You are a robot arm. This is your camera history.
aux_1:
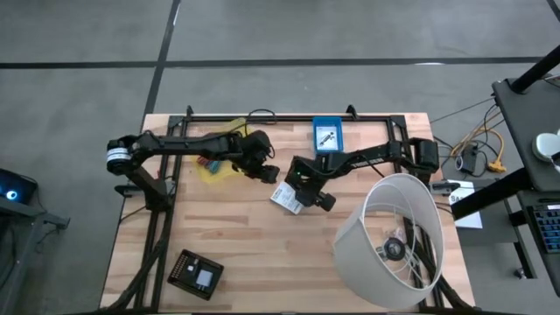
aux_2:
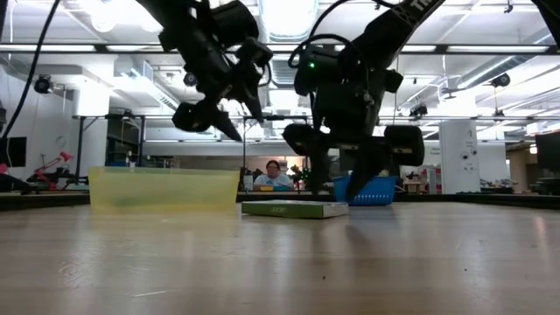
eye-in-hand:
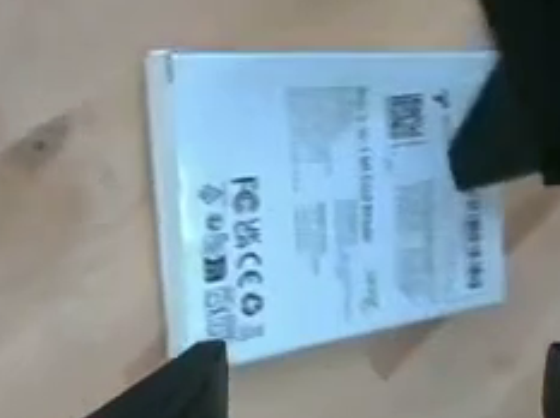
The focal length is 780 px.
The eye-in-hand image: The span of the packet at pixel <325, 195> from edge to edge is 8.3 centimeters.
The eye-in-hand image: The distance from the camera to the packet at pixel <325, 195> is 22.3 centimeters.
